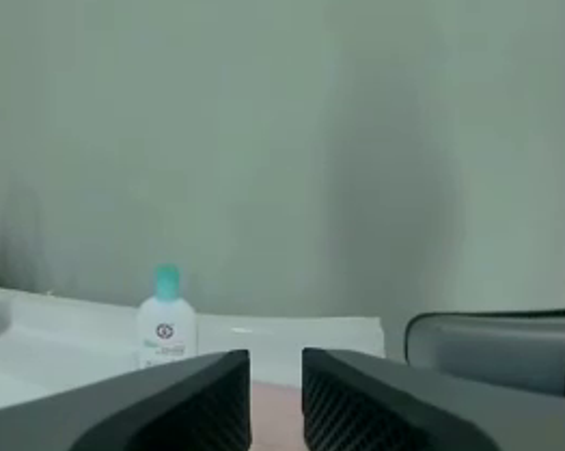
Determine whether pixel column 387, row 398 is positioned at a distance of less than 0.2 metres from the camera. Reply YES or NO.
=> YES
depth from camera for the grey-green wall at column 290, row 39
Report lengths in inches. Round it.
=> 19 inches
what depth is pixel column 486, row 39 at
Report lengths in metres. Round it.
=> 0.54 metres
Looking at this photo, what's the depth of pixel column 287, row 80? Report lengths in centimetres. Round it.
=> 50 centimetres
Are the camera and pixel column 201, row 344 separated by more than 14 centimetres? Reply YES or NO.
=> YES
